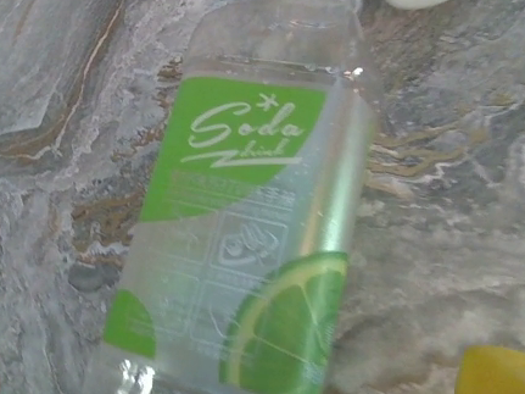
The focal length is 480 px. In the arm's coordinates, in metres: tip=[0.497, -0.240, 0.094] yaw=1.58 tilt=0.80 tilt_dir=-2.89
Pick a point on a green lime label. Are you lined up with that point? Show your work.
Green lime label: pixel (241, 255)
Spot straight below the gripper: (235, 372)
Error right in the image ≈ 0.002 m
Error up in the image ≈ 0.025 m
Image right, in the arm's axes = (cos(yaw), sin(yaw)) = (cos(1.58), sin(1.58)) = (-0.009, 1.000)
Image up, in the arm's axes = (-sin(yaw), cos(yaw)) = (-1.000, -0.009)
Move = error right × image right + error up × image up = 0.002 × (-0.009, 1.000) + 0.025 × (-1.000, -0.009) = (-0.025, 0.002) m
Target = tip + move = (0.497, -0.240) + (-0.025, 0.002) = (0.472, -0.238) m
Distance to move = √((-0.025)² + 0.002²) = 0.025 m
Lined up (within 0.02 m)? 0.025 ≥ 0.02, so no
